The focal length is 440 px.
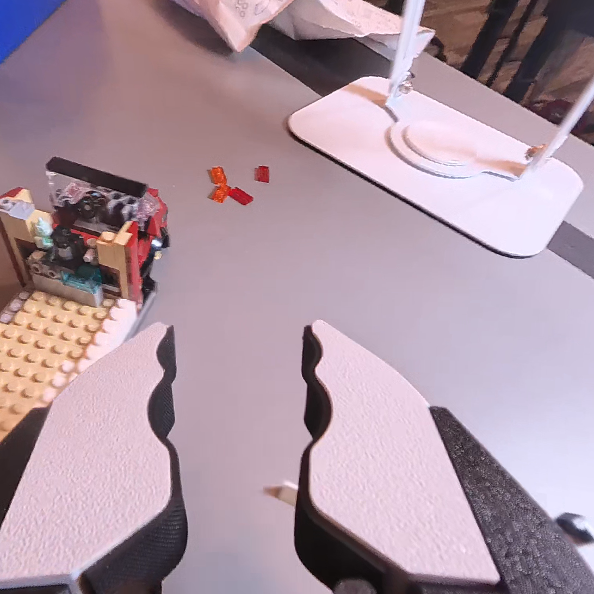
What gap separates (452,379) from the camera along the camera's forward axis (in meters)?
0.253

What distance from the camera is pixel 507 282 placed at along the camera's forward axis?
32.3 centimetres

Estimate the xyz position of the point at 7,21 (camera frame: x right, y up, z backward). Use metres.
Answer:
(-0.242, 0.224, -0.368)

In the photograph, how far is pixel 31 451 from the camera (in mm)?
73

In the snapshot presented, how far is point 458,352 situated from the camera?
26.8 cm

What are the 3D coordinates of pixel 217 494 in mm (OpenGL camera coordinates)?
(-35, -86, -177)

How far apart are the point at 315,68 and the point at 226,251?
0.295 m

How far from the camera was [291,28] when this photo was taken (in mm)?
512

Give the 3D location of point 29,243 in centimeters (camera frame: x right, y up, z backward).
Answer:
(-12.5, 2.4, -19.4)

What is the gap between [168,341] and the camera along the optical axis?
0.113 metres

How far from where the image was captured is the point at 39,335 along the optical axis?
0.611 feet

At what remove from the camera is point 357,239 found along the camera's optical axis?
1.040ft

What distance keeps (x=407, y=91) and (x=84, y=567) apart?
18.18 inches

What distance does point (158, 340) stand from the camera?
0.111m
